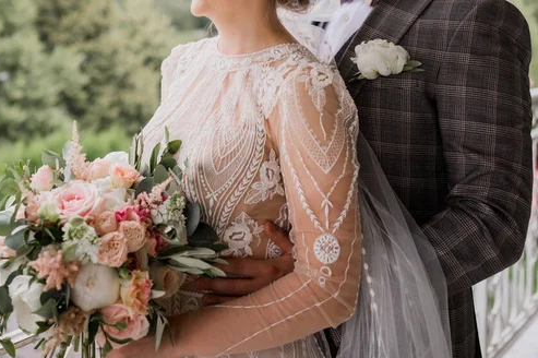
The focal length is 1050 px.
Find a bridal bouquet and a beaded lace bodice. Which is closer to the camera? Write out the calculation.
Bridal bouquet: at (92, 249), depth ~ 122.8 cm
Beaded lace bodice: at (270, 171), depth ~ 141.2 cm
Comparison: 122.8 < 141.2
Answer: bridal bouquet
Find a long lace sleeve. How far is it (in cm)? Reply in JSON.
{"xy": [312, 221], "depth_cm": 133.6}
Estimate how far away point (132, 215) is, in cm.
127.5
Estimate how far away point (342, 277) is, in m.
1.357
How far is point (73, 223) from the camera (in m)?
1.232
